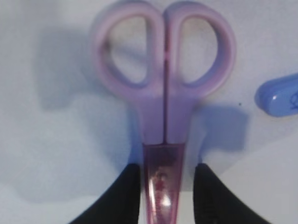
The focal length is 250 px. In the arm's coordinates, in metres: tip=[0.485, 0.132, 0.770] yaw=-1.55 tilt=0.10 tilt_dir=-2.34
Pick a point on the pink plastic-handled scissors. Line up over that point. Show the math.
Pink plastic-handled scissors: pixel (163, 129)
Going straight down, the gripper lands at: (167, 189)
Error right in the image ~ -0.002 m
Error up in the image ~ 0.033 m
Image right, in the arm's axes = (cos(yaw), sin(yaw)) = (cos(-1.55), sin(-1.55)) = (0.021, -1.000)
Image up, in the arm's axes = (-sin(yaw), cos(yaw)) = (1.000, 0.021)
Move = error right * image right + error up * image up = -0.002 * (0.021, -1.000) + 0.033 * (1.000, 0.021) = (0.033, 0.003) m
New position = tip + move = (0.485, 0.132) + (0.033, 0.003) = (0.518, 0.135) m
Length of the move = sqrt(0.033**2 + 0.003**2) = 0.033 m
Already lined up (within 0.02 m)? 0.033 >= 0.02, so no
